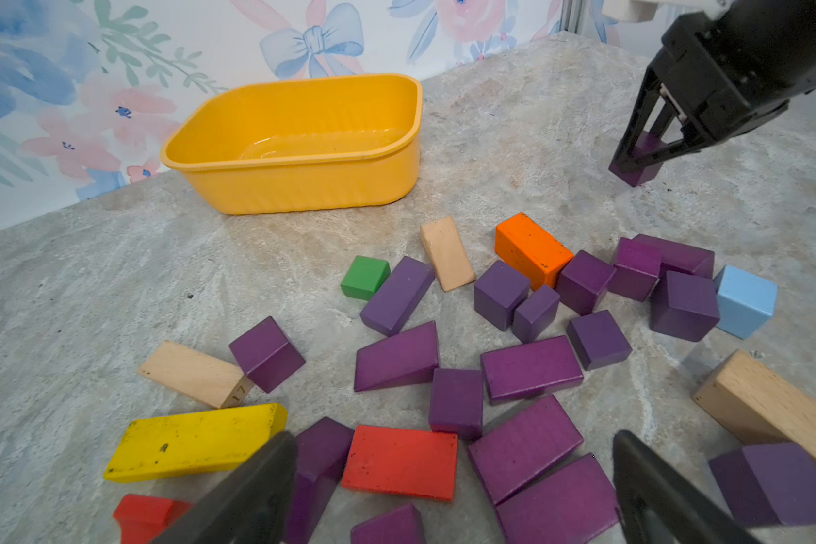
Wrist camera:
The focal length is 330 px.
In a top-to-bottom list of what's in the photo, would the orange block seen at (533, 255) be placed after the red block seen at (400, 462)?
No
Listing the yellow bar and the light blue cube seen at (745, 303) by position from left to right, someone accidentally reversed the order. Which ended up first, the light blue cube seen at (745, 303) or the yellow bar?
The light blue cube
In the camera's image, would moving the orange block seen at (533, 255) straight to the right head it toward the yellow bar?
No
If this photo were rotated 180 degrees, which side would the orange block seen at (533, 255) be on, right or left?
Left
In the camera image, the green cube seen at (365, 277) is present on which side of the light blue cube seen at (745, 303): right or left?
Left
